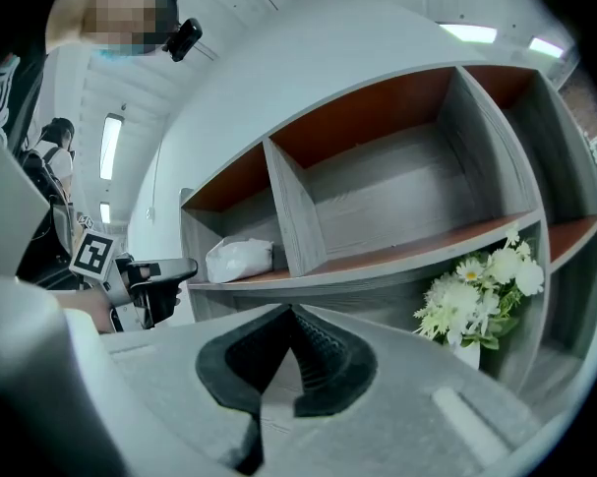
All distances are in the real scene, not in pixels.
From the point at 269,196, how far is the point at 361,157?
0.221m

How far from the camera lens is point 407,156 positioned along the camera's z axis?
0.703ft

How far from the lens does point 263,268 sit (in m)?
0.279

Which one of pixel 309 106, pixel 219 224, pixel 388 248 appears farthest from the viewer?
pixel 219 224

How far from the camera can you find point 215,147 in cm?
47.2

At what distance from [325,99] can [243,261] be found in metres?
0.274

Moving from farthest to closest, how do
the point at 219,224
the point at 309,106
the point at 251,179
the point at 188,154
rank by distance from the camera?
the point at 188,154, the point at 219,224, the point at 251,179, the point at 309,106

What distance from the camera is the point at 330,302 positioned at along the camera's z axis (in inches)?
11.02

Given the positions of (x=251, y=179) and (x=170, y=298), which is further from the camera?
(x=251, y=179)

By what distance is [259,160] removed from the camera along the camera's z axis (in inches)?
9.51

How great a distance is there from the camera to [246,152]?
21.3cm

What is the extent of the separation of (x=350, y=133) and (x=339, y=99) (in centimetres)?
7.8

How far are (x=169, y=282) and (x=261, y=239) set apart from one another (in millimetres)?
221

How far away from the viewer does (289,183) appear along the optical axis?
0.217 meters

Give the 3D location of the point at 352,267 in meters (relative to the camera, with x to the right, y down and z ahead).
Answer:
(0.058, 0.031, 0.155)

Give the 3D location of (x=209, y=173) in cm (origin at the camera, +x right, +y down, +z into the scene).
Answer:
(-33.4, -24.4, 48.2)

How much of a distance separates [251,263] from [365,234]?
0.211 metres

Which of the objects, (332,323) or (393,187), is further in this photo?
(393,187)

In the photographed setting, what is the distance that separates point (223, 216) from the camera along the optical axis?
1.412 feet

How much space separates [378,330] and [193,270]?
25.6cm

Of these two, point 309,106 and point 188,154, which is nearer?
point 309,106

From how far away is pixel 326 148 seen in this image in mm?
245

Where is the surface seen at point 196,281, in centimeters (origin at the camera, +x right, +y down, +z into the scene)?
(-25.7, 11.1, 32.4)
